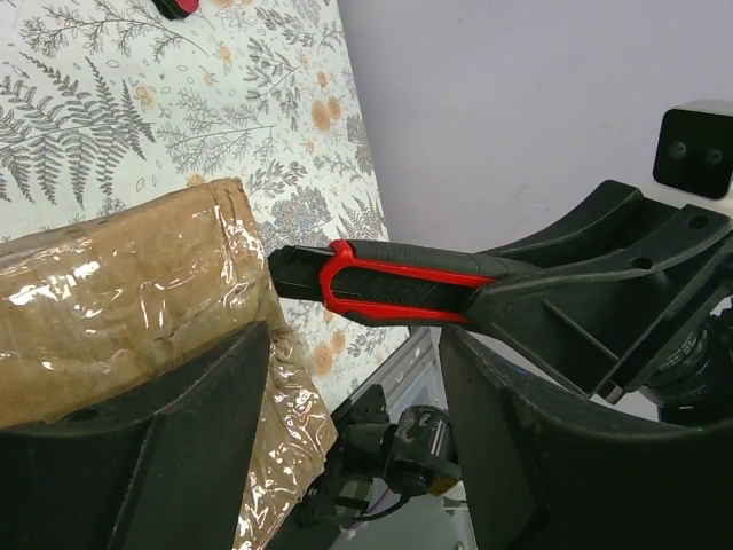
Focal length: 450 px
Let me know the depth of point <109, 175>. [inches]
Approx. 12.9 inches
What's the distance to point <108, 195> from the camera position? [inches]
Approx. 12.8 inches
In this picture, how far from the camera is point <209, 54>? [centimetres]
Approx. 42.0 centimetres
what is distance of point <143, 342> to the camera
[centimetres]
Approx. 11.1 centimetres
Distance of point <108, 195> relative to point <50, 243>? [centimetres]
Approx. 25.9 centimetres
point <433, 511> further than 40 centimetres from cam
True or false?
True
